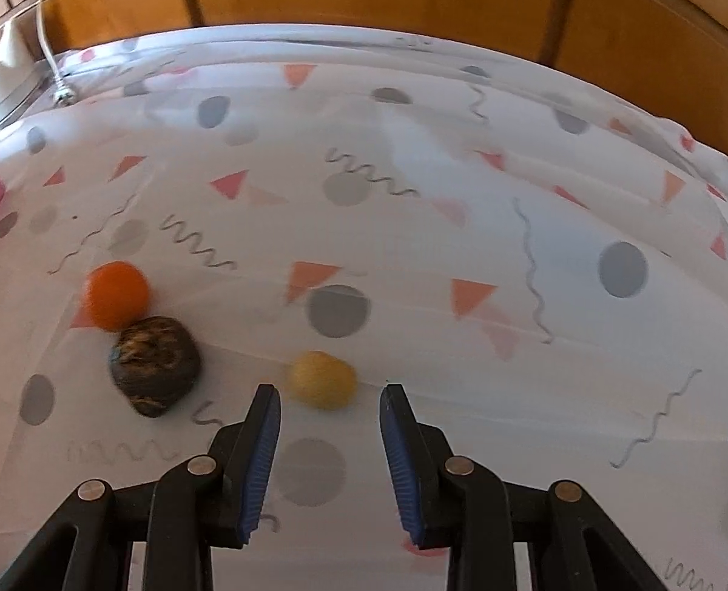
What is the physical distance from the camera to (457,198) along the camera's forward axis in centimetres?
22.1

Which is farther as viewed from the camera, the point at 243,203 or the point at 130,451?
the point at 243,203

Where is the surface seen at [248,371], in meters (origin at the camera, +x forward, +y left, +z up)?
(0.172, 0.055, -0.037)

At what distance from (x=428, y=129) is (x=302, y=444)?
20.4 centimetres

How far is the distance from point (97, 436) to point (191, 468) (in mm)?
129

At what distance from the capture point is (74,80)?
0.338 m

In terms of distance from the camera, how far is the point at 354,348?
178 mm

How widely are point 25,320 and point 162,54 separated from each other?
1.092ft

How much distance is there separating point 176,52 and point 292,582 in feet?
1.559

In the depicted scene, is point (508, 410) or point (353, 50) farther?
point (353, 50)

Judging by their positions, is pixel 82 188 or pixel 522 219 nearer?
pixel 522 219

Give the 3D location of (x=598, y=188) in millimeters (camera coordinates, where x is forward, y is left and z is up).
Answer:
(226, -173, 77)

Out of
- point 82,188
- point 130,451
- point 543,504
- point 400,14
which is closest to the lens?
point 543,504

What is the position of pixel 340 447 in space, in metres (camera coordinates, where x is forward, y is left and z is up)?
(0.156, 0.010, -0.067)

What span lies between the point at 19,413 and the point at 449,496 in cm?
23.6

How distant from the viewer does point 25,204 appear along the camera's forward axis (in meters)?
0.222

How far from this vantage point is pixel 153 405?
0.481 feet

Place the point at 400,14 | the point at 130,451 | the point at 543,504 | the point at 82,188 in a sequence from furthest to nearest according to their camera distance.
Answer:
the point at 400,14, the point at 82,188, the point at 130,451, the point at 543,504

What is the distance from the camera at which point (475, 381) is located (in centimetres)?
17.1

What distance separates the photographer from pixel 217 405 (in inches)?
6.40

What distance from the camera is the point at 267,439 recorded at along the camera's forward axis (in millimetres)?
93

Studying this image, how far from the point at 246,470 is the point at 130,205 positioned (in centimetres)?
22.8

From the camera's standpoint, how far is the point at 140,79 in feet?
1.000
